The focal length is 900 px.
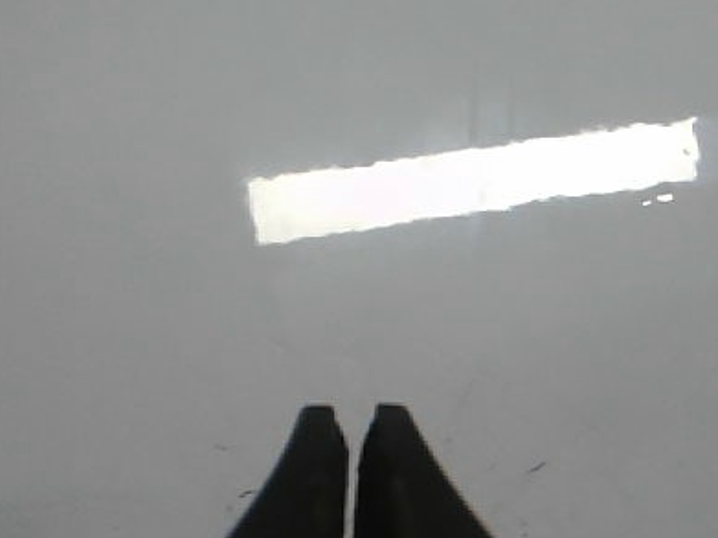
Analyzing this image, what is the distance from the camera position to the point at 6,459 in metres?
0.301

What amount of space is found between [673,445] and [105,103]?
24.7cm

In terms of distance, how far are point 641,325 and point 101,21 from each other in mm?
246

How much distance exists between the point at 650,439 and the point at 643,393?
0.017 metres

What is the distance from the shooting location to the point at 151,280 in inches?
12.95

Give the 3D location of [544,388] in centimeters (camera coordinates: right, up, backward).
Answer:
(6.7, -4.3, -32.9)

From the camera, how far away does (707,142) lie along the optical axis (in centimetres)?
38.2

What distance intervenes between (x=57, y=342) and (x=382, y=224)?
0.126 metres

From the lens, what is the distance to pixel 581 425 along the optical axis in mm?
325

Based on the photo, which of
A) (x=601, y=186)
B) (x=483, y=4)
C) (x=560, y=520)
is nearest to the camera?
(x=560, y=520)

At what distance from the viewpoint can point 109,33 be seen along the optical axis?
36.6 cm

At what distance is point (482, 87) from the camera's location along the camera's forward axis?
381 millimetres

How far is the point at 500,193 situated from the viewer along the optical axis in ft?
1.185

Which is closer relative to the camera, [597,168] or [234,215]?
[234,215]

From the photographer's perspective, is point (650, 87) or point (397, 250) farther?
point (650, 87)

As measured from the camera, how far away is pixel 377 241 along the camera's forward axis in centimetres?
34.6

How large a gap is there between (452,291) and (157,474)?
12.4 cm

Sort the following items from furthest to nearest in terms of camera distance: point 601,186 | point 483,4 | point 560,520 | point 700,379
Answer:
1. point 483,4
2. point 601,186
3. point 700,379
4. point 560,520

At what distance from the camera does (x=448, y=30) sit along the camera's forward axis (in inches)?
15.36

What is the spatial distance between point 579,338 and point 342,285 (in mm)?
90

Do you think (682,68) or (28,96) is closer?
(28,96)

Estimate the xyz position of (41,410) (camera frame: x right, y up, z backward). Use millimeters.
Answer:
(-106, -47, -307)

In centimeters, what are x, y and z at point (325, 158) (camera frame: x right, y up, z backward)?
(-1.3, 4.4, -35.8)
